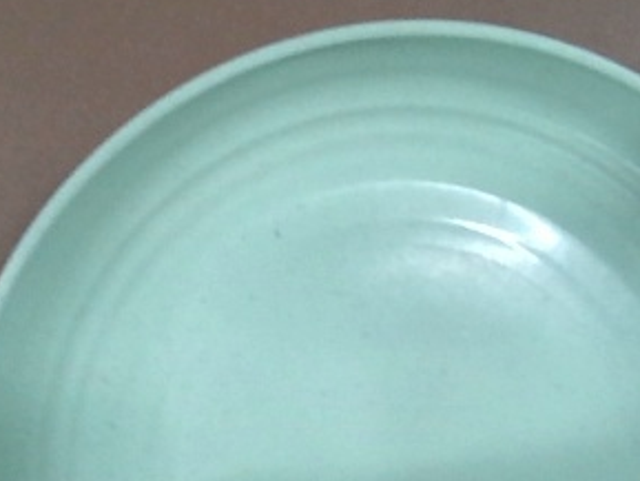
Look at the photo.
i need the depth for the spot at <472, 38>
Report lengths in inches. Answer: Its depth is about 7.2 in.
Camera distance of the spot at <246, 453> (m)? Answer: It's 0.195 m away.
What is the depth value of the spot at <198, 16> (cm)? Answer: Roughly 20.5 cm from the viewpoint.
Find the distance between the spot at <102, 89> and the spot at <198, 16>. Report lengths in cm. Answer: The distance is about 2.8 cm.
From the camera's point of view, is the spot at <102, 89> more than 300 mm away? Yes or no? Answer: no
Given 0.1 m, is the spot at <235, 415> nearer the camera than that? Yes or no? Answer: no
